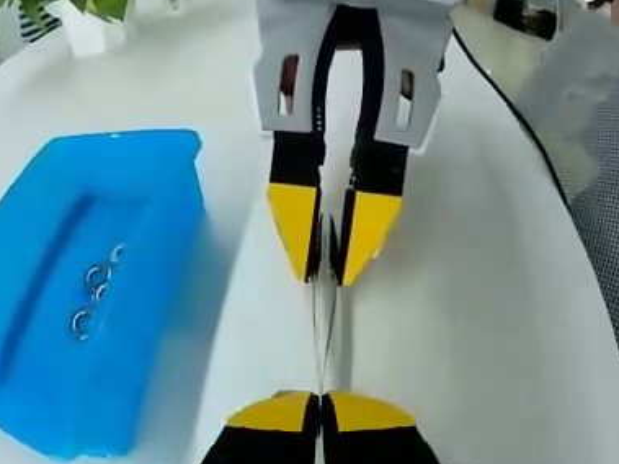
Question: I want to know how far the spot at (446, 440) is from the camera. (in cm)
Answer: 12.0 centimetres

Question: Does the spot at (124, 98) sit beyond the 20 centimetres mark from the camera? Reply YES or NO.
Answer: YES

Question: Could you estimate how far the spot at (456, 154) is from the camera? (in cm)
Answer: 25.3 centimetres

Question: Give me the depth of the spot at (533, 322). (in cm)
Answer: 15.6 centimetres

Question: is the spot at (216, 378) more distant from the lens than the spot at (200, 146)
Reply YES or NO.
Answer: NO

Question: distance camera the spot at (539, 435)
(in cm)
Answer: 11.5 centimetres

